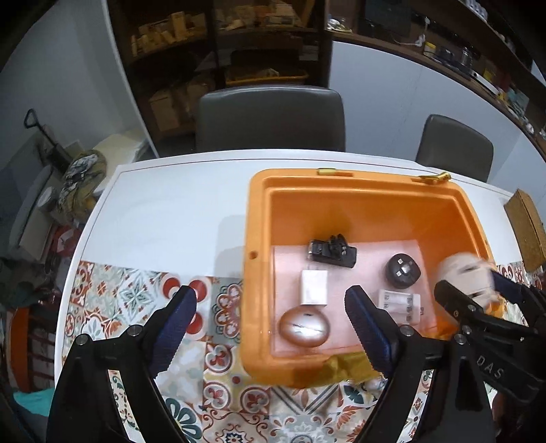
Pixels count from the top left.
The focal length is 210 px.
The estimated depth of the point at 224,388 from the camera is 22 cm.
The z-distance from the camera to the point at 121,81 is 79 cm.
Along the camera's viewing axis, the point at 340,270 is 29 cm out.
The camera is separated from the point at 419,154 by 42 cm.
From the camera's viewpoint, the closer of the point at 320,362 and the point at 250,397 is the point at 320,362.
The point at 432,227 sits 26 cm from the camera.
